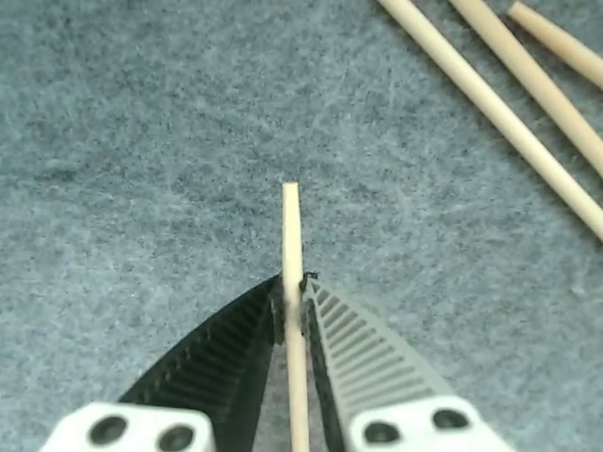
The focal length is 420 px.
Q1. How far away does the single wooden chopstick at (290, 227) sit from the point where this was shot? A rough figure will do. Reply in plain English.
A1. The single wooden chopstick at (290, 227) is at a depth of 13 cm.

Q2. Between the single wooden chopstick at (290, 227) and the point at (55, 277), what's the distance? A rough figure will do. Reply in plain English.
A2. The distance separating the single wooden chopstick at (290, 227) and the point at (55, 277) is roughly 8 cm.

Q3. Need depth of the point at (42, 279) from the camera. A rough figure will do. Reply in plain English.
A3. The point at (42, 279) has a depth from the camera of 14 cm.

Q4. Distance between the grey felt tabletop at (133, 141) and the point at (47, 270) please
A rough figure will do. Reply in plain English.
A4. From the grey felt tabletop at (133, 141) to the point at (47, 270) it is 5 cm.

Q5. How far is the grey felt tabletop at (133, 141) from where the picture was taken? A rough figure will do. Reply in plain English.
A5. The camera is separated from the grey felt tabletop at (133, 141) by 13 cm.

